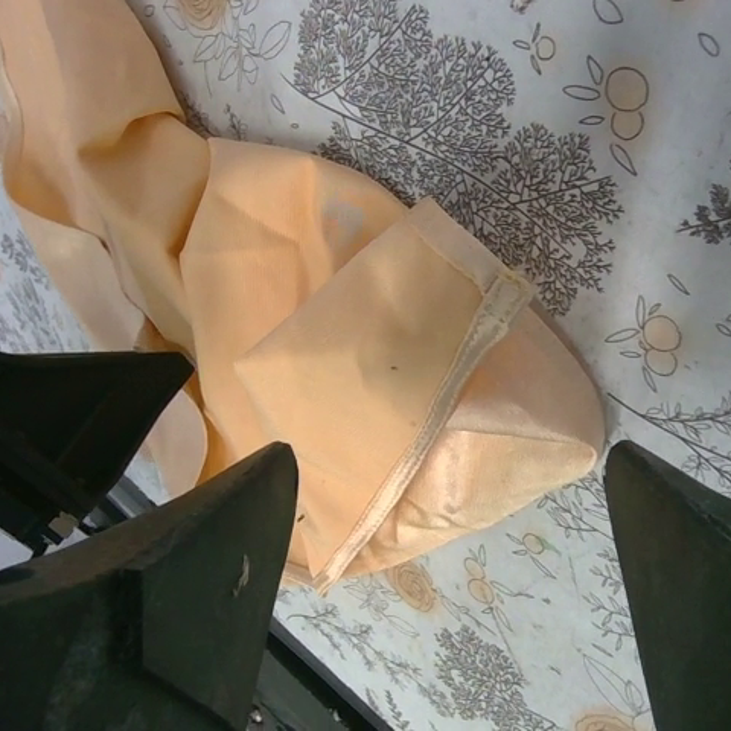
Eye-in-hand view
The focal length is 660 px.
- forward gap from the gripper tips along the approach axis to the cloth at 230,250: 104 mm.
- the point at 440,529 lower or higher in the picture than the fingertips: Lower.
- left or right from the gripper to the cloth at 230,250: Left.
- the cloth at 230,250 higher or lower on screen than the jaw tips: Higher.
